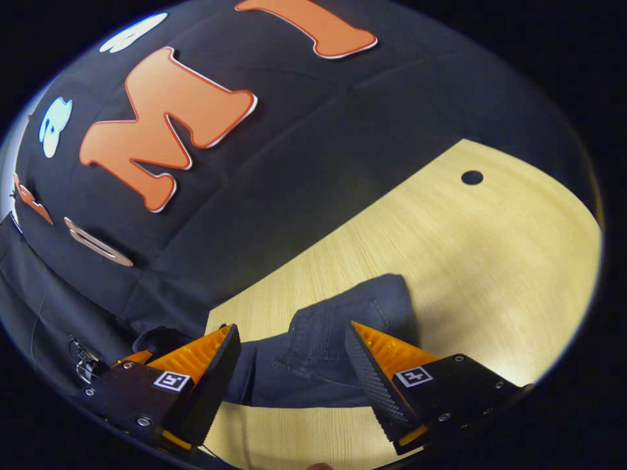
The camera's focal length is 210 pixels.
1. How far is the spot at (457, 254) from the jeans at pixel (337, 333)? (in inches)
9.4 inches
2. how far away is the spot at (355, 134) from the camera in this shot
(in inches)
14.5 inches
3. Is the jeans at pixel (337, 333) or the spot at (173, 253) the nearer one?
the jeans at pixel (337, 333)
4. What's the 3D distance the spot at (128, 185) to the spot at (173, 253)? (in inches)
9.9 inches
5. How far away does the spot at (123, 181) sit from the point where this was shot? (in inches)
11.4 inches
6. The spot at (457, 254) — depth? (in inches)
11.0 inches
